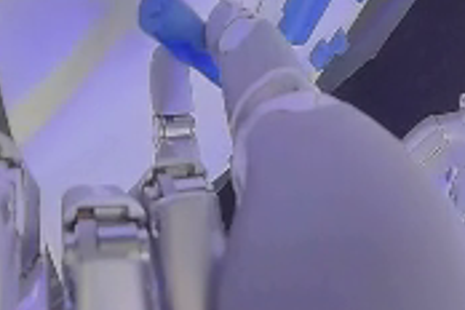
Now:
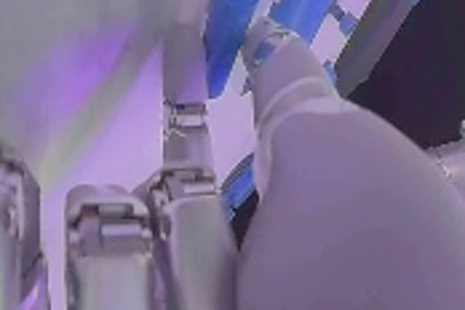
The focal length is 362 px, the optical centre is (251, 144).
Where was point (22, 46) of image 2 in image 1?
out of view
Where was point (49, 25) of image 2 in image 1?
out of view
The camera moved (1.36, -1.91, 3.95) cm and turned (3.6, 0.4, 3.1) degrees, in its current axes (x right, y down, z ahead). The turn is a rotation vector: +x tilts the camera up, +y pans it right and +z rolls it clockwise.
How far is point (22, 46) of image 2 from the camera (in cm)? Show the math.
Same point in image 1: out of view, so can't triangulate
Estimated depth ≈ 8.7 cm
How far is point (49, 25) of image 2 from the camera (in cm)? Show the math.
Same point in image 1: out of view, so can't triangulate
Estimated depth ≈ 9.0 cm
